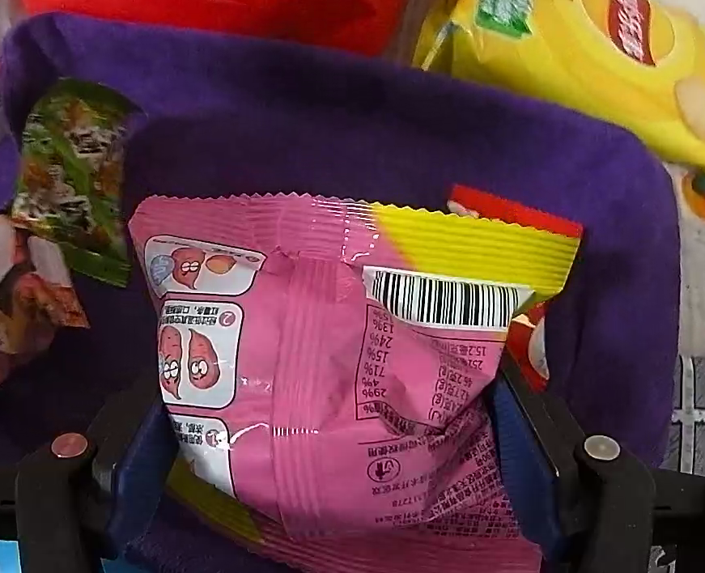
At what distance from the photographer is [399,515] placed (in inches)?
3.43

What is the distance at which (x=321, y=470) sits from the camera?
0.08 m

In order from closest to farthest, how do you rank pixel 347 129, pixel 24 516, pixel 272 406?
pixel 24 516
pixel 272 406
pixel 347 129

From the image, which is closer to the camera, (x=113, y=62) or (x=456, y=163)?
(x=456, y=163)

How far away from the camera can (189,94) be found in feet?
0.74

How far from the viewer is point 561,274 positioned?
0.10m

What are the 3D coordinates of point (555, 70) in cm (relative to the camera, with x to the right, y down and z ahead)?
(9.4, -9.6, 19.9)

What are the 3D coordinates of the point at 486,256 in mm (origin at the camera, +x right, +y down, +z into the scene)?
(28, -6, 103)

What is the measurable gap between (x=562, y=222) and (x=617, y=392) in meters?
0.07

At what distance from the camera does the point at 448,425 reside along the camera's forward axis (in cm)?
9.1

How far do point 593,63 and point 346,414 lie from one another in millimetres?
206

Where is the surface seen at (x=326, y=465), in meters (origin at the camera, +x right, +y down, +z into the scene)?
(-0.004, 0.031, 0.082)

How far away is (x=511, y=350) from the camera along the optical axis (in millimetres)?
166

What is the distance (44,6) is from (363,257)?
0.27 metres

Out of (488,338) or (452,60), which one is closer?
(488,338)

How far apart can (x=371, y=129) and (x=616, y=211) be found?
0.11 meters

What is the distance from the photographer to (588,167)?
18.9 cm

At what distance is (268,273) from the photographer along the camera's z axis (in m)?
0.10

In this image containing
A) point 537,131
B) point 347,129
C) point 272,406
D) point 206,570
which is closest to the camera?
point 272,406

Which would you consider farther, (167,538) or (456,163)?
(456,163)

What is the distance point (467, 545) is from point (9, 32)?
0.31 m

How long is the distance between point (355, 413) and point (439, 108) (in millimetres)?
157

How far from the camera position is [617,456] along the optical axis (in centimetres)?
7.4
